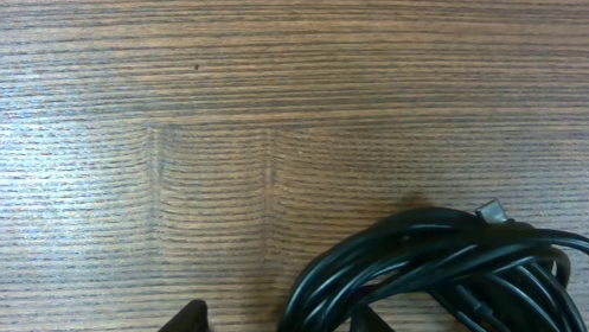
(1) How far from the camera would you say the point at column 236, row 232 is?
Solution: Around 12.4 centimetres
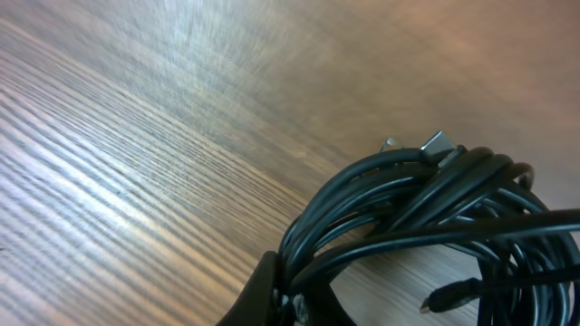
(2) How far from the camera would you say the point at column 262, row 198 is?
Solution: Around 14.1 centimetres
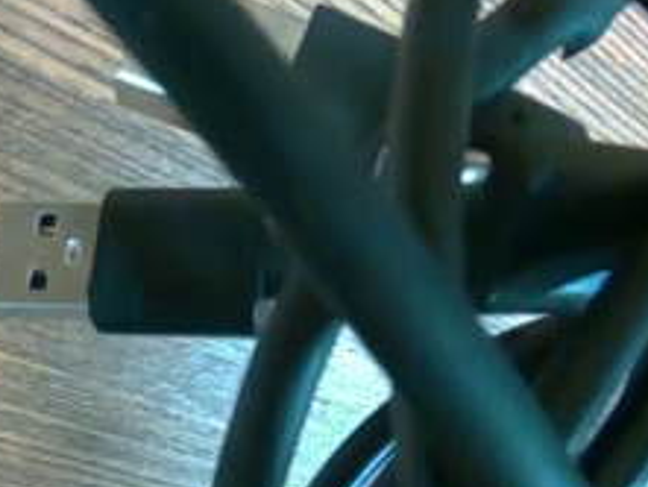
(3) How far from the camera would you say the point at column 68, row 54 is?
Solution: Around 15.4 centimetres
